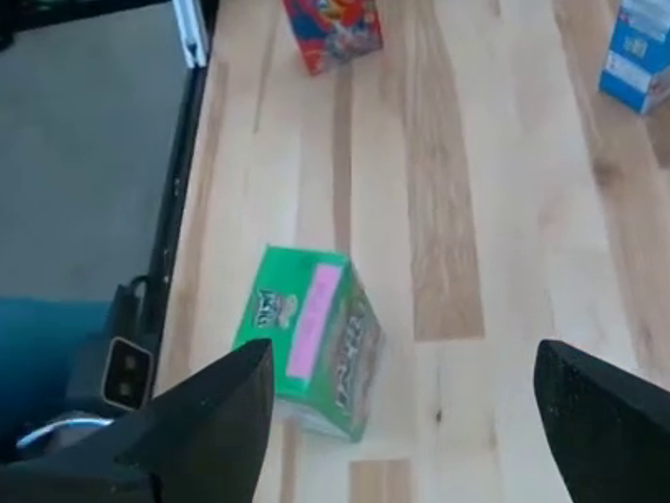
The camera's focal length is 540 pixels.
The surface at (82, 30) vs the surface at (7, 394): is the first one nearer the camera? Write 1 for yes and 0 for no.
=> 0
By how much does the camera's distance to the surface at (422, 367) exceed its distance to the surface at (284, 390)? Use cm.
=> Around 11.2 centimetres deeper.
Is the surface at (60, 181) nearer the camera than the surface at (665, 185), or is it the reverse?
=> The surface at (665, 185).
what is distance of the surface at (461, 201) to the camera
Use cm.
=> Close to 40.4 centimetres.
